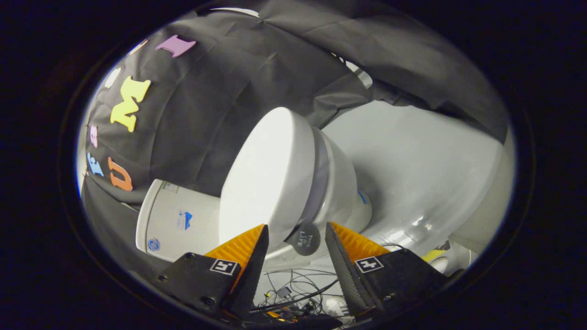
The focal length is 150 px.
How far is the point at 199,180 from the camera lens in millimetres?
918

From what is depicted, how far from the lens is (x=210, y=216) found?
434mm

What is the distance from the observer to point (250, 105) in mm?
782

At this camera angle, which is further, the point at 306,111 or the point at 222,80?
the point at 306,111

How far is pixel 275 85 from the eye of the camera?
717 mm

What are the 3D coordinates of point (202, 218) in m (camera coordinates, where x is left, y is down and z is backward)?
(0.331, 0.205, -0.400)

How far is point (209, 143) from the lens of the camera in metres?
0.81

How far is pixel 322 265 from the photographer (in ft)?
1.51

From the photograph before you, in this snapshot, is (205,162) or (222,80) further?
(205,162)

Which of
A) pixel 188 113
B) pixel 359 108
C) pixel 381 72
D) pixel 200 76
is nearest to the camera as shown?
pixel 381 72

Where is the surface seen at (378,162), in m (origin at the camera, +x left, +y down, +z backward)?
(-0.349, -0.021, -0.574)

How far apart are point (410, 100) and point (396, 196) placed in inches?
22.00

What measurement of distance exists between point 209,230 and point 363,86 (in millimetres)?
1139

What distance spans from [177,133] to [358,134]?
1079mm

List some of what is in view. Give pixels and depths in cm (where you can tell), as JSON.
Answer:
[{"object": "pale grey floor", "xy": [422, 173], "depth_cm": 39.4}, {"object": "white tank", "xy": [176, 220]}]

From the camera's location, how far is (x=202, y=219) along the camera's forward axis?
400 millimetres

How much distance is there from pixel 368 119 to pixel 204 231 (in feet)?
3.19

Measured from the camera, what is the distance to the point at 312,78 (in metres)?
0.70
